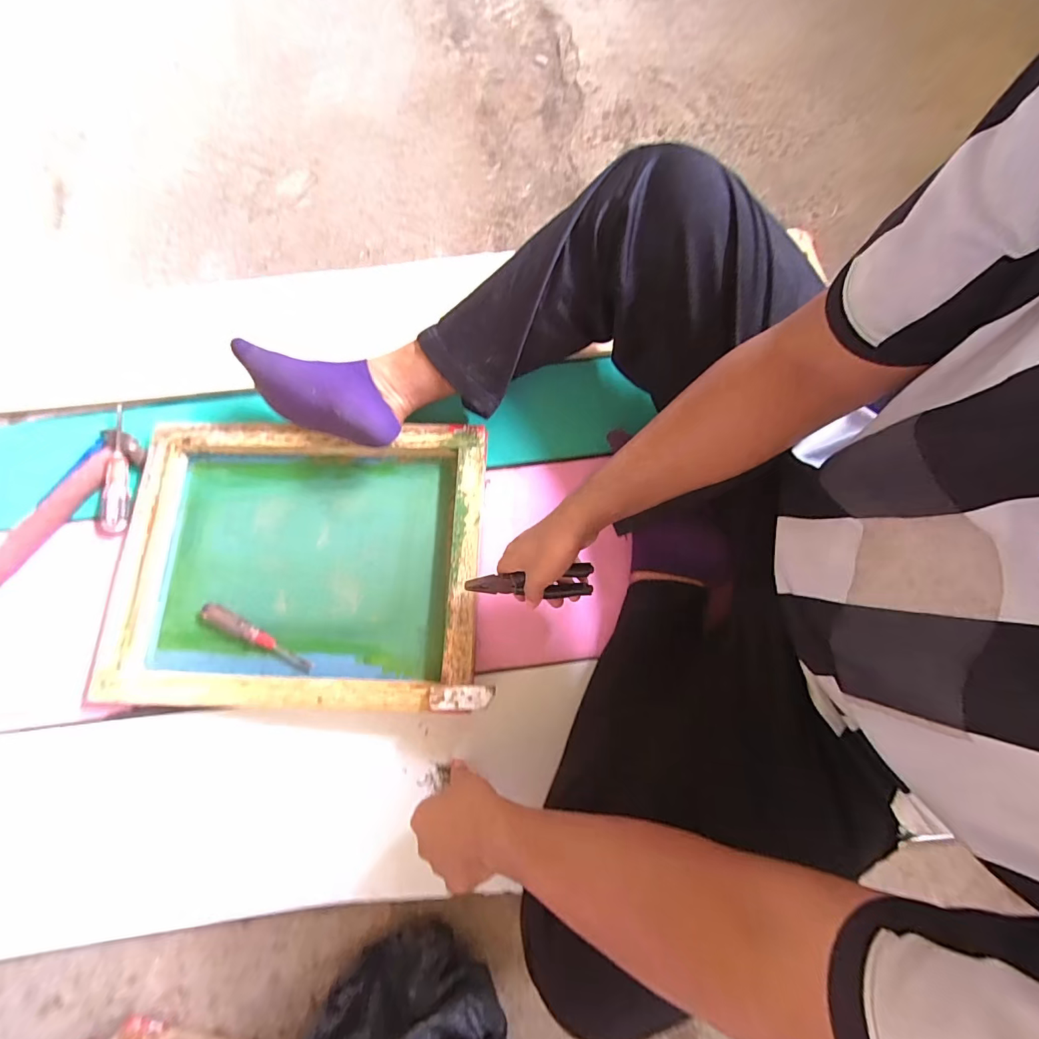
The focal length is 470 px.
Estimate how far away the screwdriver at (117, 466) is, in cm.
67.0
